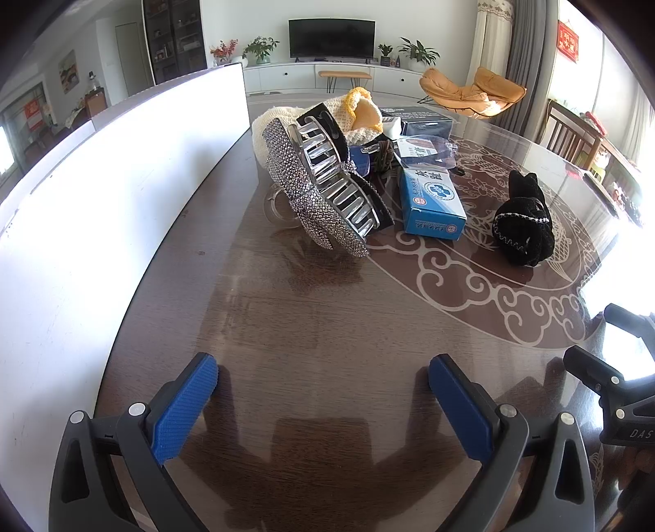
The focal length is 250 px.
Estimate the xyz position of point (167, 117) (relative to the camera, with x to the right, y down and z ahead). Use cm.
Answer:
(-11.6, -12.6, 13.3)

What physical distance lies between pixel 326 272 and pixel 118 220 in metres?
0.135

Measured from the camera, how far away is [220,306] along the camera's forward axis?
13.4 cm

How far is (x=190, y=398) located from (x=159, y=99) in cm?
19.2

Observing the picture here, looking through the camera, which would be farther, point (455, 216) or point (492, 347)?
point (455, 216)

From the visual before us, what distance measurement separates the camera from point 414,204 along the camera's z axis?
146 millimetres

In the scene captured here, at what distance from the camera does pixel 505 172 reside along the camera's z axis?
244mm

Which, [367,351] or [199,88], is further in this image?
[199,88]

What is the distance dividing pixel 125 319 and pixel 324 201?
144 millimetres

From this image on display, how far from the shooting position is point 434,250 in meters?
0.158

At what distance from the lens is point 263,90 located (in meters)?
2.117

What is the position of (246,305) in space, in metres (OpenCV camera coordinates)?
(-0.041, 0.012, 0.135)

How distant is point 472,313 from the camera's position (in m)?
0.130

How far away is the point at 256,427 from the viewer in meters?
0.098

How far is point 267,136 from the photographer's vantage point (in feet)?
0.367

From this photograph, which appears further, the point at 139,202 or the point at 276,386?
the point at 139,202

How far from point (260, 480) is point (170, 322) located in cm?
9.9
